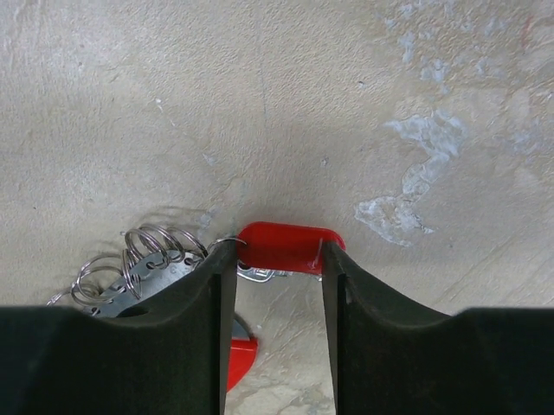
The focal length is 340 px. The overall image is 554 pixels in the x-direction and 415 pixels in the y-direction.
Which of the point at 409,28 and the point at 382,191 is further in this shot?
the point at 382,191

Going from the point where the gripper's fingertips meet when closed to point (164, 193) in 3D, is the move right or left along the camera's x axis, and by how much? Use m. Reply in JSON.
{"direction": "left", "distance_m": 0.048}

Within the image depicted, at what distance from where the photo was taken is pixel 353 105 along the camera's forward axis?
12.7 centimetres

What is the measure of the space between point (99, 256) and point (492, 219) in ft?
0.584

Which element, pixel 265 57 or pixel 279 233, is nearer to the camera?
pixel 265 57

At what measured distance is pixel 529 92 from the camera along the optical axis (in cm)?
12.6

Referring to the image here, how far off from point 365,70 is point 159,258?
0.117 meters

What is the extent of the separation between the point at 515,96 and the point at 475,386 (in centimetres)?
13.0

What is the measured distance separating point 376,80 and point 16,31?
0.413 ft

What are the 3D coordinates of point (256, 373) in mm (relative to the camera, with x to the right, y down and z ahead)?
(-15, 90, 189)

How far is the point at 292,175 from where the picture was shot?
0.139 meters

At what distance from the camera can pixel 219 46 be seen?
0.118 meters

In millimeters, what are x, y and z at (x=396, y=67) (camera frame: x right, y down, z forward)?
(41, -52, 122)

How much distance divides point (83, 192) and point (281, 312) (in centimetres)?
10.6

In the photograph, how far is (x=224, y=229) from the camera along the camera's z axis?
0.489 ft

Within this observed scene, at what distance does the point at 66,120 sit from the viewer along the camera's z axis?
128 mm

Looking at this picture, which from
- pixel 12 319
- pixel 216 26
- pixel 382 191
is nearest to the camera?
pixel 12 319

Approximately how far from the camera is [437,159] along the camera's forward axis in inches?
5.40

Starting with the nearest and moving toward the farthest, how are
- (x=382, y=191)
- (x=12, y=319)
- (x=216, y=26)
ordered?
(x=12, y=319) < (x=216, y=26) < (x=382, y=191)

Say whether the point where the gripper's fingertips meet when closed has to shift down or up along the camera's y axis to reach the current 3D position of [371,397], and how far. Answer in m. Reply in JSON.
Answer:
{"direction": "down", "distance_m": 0.023}

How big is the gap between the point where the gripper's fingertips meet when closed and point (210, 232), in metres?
0.031

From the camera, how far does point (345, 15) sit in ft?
0.375

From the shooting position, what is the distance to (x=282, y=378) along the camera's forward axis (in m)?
0.192

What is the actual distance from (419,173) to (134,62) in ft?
0.383

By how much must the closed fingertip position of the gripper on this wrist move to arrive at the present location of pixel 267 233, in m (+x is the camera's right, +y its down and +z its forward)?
(-0.005, -0.007, -0.006)

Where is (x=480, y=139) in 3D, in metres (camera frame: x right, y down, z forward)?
(0.079, -0.029, 0.134)
